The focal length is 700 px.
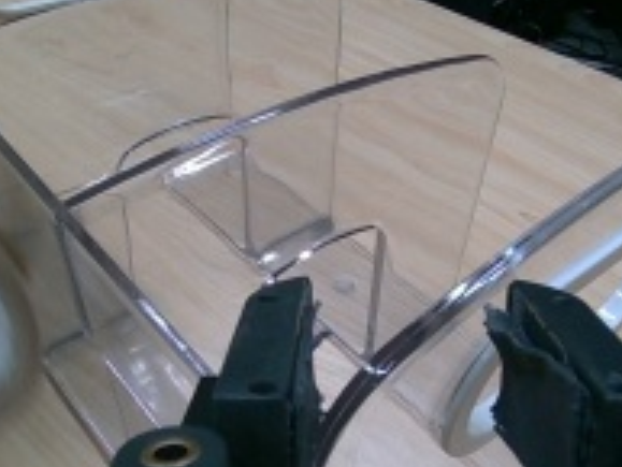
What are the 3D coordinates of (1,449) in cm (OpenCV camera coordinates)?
(-10.5, 7.4, 23.9)

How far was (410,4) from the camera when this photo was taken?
0.548 metres

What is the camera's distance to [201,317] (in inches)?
10.93

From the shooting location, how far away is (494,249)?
0.332 meters

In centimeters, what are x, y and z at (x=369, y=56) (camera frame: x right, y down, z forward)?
(3.9, -11.7, 47.6)

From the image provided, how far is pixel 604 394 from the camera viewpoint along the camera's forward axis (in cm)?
7.0

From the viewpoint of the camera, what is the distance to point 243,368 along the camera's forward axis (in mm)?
79

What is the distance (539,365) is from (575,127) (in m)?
0.373

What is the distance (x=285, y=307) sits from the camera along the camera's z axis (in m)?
0.096

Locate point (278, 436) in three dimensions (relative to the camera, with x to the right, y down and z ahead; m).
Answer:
(-0.003, 0.021, 0.072)

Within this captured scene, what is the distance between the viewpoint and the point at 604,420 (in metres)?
0.069

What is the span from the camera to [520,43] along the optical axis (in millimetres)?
506

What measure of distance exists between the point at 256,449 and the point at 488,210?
30.0 centimetres

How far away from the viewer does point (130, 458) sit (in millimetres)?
66
